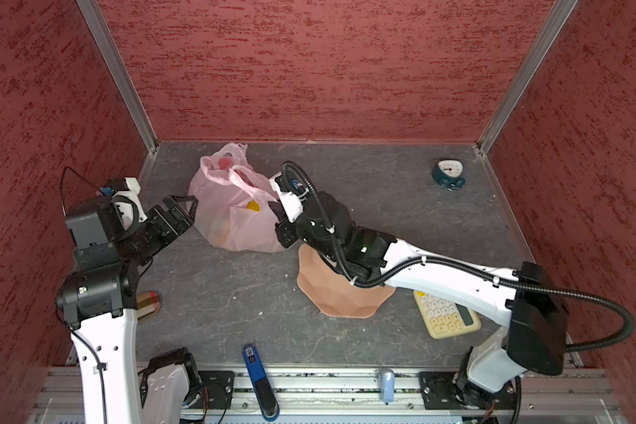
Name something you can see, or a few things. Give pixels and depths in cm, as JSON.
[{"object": "blue black utility knife", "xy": [267, 404], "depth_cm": 69.3}, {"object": "teal twin-bell alarm clock", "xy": [448, 173], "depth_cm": 110.7}]
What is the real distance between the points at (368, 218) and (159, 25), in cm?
79.9
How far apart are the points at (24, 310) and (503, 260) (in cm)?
115.2
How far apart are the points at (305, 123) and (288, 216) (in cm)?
61.2
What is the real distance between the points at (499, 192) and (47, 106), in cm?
131.1
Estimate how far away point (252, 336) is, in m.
0.829
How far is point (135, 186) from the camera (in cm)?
61.6
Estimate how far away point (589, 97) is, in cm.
82.6
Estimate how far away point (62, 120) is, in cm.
80.8
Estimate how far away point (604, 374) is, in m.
0.785
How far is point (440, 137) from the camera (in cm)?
126.2
